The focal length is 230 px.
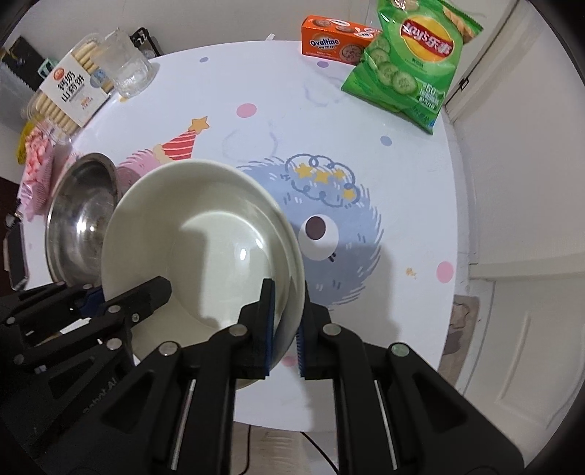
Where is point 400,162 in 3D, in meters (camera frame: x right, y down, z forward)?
(0.135, -0.077, 0.225)

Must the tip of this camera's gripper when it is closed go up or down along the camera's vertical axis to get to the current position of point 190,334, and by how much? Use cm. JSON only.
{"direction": "down", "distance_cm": 3.5}

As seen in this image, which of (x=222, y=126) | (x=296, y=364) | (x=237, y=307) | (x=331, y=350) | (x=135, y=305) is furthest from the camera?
(x=222, y=126)

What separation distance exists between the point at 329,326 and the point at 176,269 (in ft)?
0.372

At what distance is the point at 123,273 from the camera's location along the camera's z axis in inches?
4.34

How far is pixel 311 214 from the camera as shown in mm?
221

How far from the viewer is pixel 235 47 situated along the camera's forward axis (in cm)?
27.5

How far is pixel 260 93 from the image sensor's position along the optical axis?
0.826 feet

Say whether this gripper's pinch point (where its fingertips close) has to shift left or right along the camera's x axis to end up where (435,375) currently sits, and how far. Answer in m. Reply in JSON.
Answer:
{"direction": "right", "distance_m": 0.047}

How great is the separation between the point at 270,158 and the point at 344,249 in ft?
0.405

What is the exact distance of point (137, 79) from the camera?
0.826ft

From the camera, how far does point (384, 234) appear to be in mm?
214

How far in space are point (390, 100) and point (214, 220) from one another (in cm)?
23.8

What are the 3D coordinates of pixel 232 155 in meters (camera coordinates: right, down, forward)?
(-0.057, -0.083, 0.238)

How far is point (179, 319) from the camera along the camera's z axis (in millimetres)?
133

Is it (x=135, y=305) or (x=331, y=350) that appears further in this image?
(x=135, y=305)

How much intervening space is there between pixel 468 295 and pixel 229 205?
4.112 feet

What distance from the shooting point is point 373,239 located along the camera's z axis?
0.213 meters

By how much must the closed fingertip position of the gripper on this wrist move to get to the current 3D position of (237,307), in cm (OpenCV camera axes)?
(-3.1, 1.4, 0.9)

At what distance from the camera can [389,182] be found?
0.222 m

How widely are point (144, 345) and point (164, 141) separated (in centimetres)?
24.7

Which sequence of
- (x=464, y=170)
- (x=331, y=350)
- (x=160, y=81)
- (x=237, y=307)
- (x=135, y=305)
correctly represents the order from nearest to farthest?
1. (x=331, y=350)
2. (x=135, y=305)
3. (x=237, y=307)
4. (x=160, y=81)
5. (x=464, y=170)

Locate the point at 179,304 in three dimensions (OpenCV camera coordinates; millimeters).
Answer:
(-73, 53, 139)

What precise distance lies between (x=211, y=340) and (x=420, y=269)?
0.718ft

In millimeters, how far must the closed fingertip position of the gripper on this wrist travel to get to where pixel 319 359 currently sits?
64

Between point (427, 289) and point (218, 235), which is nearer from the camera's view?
point (218, 235)
